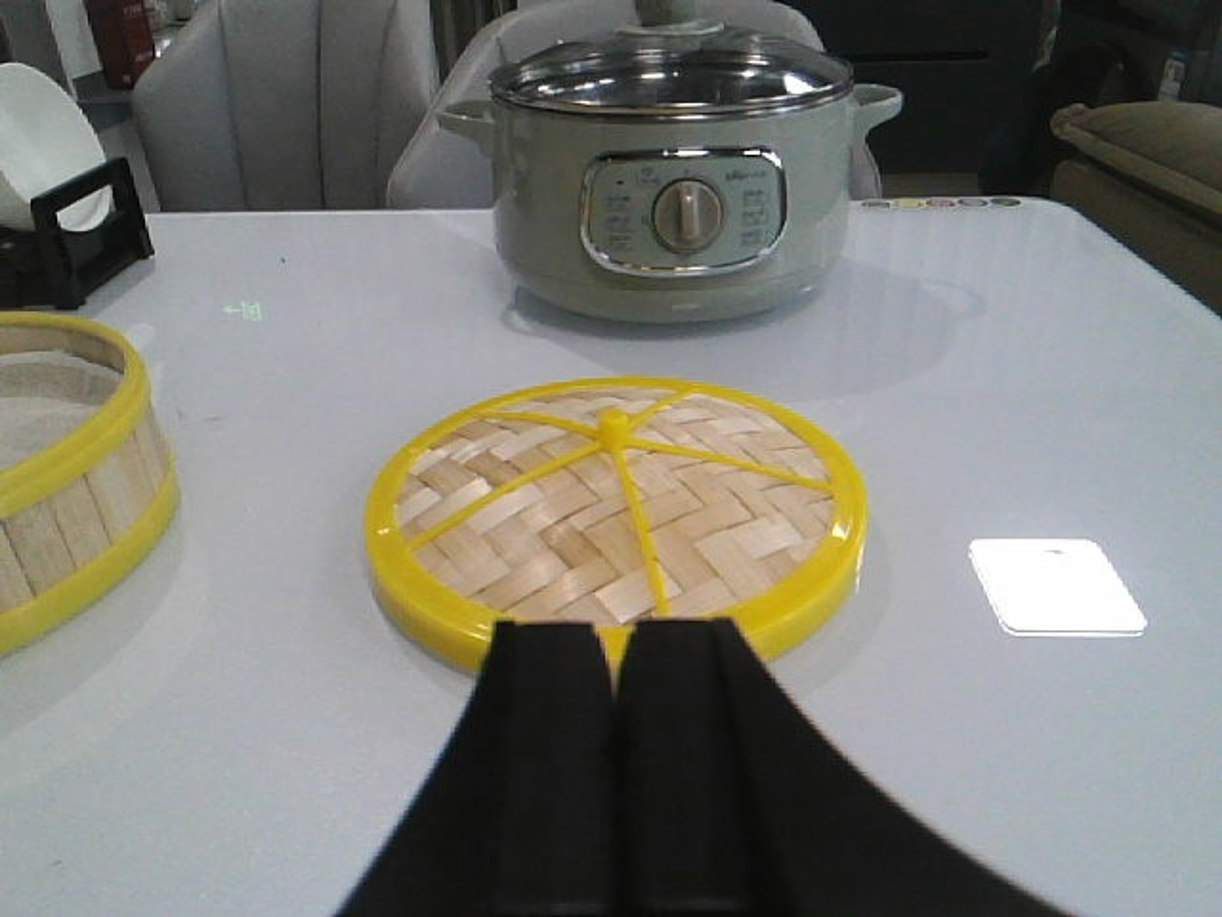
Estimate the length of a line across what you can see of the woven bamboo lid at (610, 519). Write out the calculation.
Actual span: about 21.3 cm
Edge pixels: (366, 529), (866, 510)
Apparent span = sqrt((866 - 366)^2 + (529 - 510)^2) = 500 px
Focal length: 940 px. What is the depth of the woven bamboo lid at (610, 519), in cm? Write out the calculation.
Depth = focal length * actual span / apparent span = 940 * 21.3 / 500 = 40.0 cm
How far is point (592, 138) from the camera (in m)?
0.543
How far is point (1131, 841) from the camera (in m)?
0.282
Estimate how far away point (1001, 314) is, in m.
0.629
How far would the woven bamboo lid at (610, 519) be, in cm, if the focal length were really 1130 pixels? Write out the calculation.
Depth = focal length * actual span / apparent span = 1130 * 21.3 / 500 = 48.1 cm
